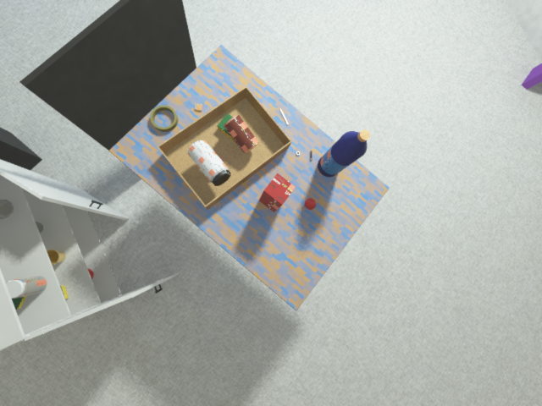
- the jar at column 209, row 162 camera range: 0.9 m.
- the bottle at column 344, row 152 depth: 0.8 m.
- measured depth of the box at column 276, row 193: 0.9 m.
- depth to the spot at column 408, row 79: 2.3 m.
